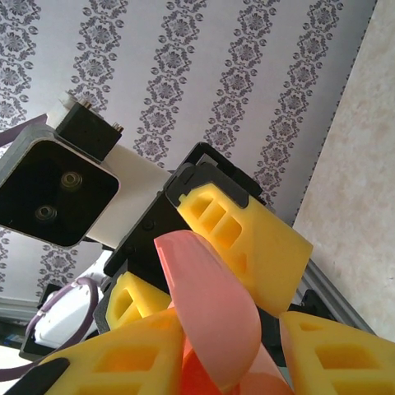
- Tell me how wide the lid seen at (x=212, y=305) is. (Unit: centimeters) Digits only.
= 1.7
